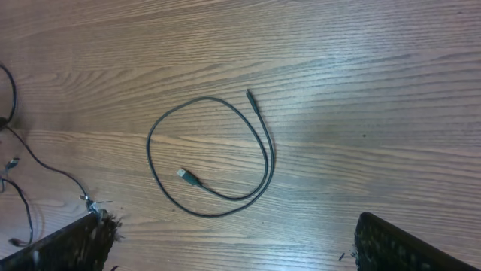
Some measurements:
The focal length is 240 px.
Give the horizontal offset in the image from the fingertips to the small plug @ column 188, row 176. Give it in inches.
Maybe 3.5 inches left.
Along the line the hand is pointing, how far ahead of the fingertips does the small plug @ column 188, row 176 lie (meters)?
Approx. 0.284 meters.
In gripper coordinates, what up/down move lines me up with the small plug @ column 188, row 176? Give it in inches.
Move the gripper 6.8 inches down.
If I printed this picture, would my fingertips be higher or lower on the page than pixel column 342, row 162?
In the picture, the fingertips appear lower than pixel column 342, row 162.
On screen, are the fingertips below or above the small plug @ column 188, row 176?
The fingertips appear below the small plug @ column 188, row 176 in the frame.
